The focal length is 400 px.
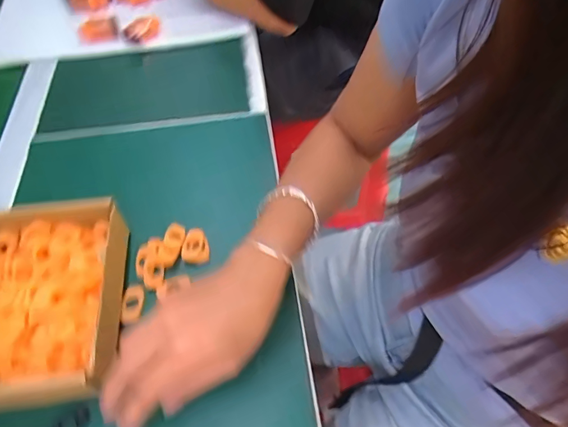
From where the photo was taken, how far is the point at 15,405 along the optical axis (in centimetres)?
31.4

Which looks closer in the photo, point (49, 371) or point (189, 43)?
point (49, 371)

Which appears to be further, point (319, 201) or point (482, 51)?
point (319, 201)

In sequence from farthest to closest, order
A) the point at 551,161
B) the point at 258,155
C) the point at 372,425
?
the point at 258,155, the point at 372,425, the point at 551,161

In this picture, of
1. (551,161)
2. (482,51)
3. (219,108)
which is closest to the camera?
(551,161)

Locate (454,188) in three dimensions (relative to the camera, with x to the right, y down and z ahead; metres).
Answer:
(0.107, -0.016, 0.252)

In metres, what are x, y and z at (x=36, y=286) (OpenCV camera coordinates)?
(-0.218, 0.065, 0.356)

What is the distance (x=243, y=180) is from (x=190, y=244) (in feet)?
0.67

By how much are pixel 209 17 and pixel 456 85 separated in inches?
20.72

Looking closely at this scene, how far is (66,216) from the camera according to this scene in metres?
0.38

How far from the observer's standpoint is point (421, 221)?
0.904ft

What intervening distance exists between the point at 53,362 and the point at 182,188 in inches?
12.47

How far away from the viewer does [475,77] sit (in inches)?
9.09

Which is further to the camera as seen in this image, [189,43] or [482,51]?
[189,43]

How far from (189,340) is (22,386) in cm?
14.4

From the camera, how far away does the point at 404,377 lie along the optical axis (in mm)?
430

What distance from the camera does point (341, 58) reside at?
741 millimetres

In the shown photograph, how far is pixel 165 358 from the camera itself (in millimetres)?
276

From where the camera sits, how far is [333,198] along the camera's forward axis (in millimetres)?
402

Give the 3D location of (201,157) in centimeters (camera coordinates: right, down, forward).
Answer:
(-11.3, -7.6, 55.0)

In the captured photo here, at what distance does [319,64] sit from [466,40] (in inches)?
20.58

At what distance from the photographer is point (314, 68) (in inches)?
28.27

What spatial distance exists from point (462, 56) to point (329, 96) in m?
0.55
